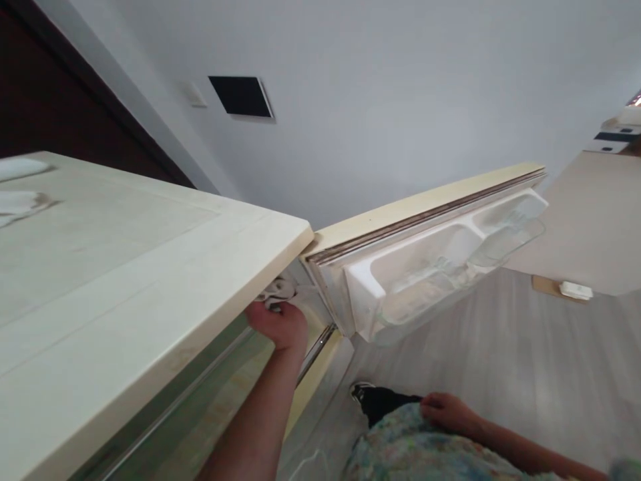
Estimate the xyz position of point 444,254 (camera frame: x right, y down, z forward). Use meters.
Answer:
(0.245, 0.037, 0.369)

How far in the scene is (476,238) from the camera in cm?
28.5

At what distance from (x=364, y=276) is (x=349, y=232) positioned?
73mm

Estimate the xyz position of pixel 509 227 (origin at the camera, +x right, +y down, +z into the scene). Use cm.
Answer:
(43.9, -4.1, 40.0)

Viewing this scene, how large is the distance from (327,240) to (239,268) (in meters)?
0.096

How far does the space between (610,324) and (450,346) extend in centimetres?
136.4

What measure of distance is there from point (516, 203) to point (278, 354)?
57.4 centimetres

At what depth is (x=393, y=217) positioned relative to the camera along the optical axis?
256mm

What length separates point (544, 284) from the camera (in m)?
1.466

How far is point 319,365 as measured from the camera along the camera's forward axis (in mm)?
633

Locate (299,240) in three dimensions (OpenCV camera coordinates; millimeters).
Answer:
(-18, 0, 209)

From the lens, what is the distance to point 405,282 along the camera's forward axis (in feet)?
1.277

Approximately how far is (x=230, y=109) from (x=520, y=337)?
237.0 cm

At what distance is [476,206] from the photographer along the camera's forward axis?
27.9 centimetres

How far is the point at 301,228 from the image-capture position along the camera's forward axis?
0.686 ft

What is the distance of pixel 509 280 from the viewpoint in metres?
1.560

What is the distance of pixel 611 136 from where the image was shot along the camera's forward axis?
23.73 inches

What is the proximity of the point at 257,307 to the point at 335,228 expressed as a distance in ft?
0.670
